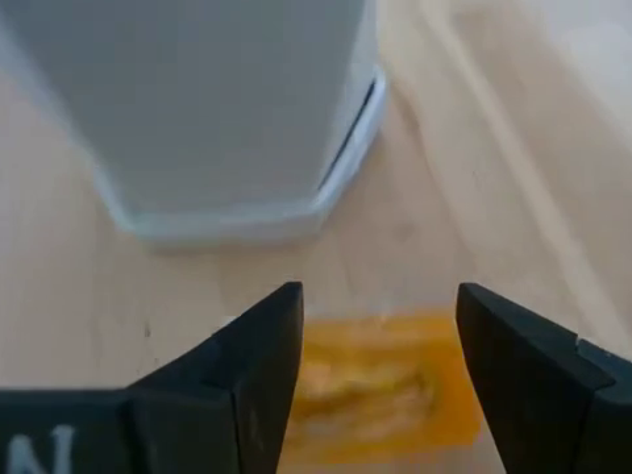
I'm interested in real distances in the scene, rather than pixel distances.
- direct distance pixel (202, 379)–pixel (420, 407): 0.089 meters
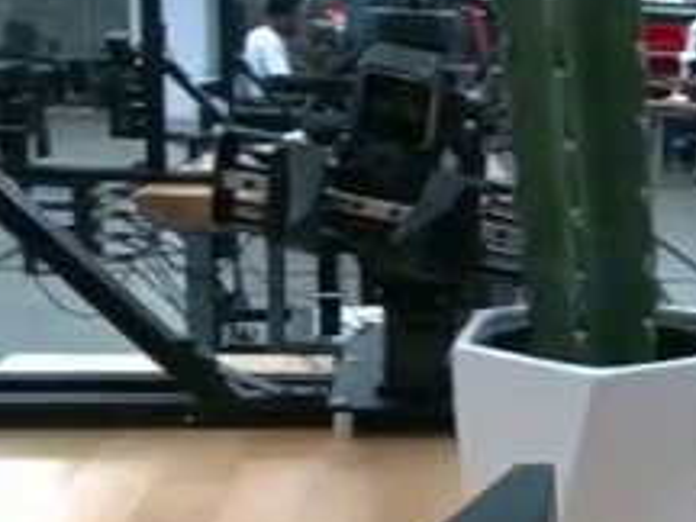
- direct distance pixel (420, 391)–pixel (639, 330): 0.324 meters
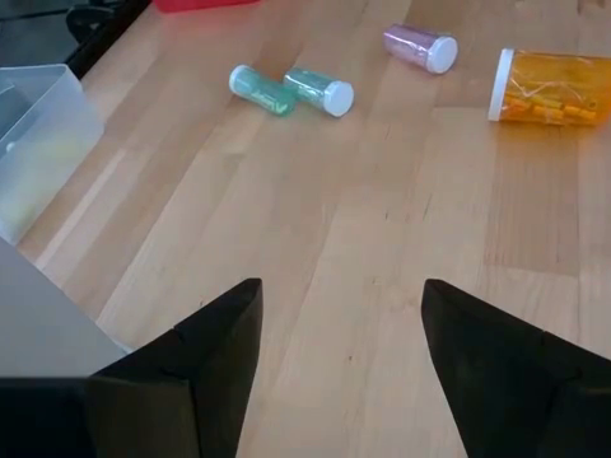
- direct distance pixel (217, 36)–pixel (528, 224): 0.406 meters
